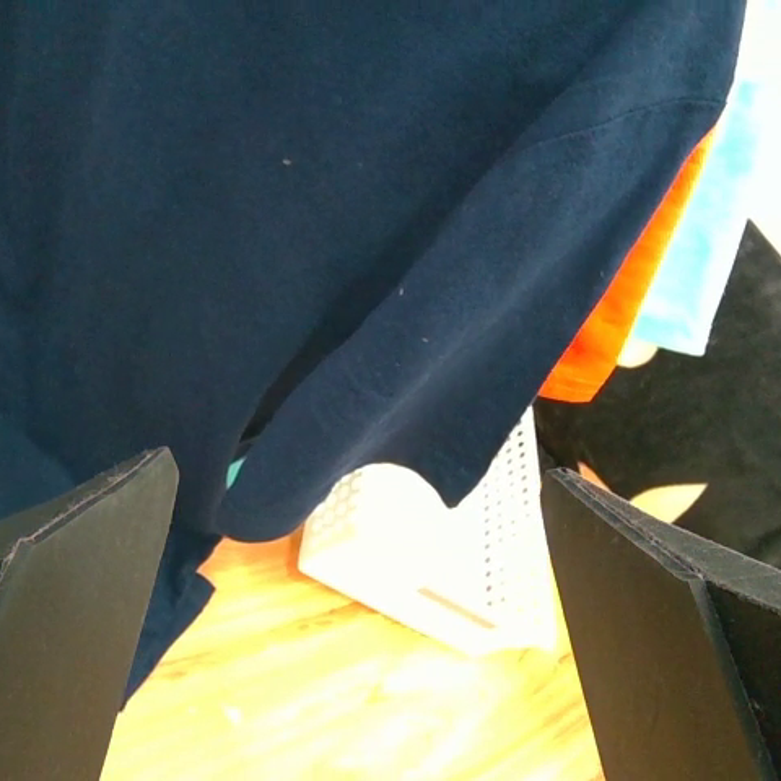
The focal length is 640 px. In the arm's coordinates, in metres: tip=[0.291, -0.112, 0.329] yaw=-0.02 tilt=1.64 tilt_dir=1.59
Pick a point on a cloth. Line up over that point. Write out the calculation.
Cloth: pixel (111, 207)
Spot straight below the gripper: (62, 770)
Error right in the image ≈ -0.086 m (as if seen from straight overhead; perspective puts the point's pixel right of the landing spot)
Error up in the image ≈ 0.165 m
Image right, in the arm's axes = (cos(yaw), sin(yaw)) = (cos(-0.02), sin(-0.02)) = (1.000, -0.020)
Image up, in the arm's axes = (-sin(yaw), cos(yaw)) = (0.020, 1.000)
Move = error right × image right + error up × image up = -0.086 × (1.000, -0.020) + 0.165 × (0.020, 1.000) = (-0.083, 0.167) m
Target = tip + move = (0.291, -0.112) + (-0.083, 0.167) = (0.208, 0.055) m
Distance to move = √((-0.083)² + 0.167²) = 0.186 m
Lined up to begin with (within 0.02 m)? 0.186 ≥ 0.02, so no
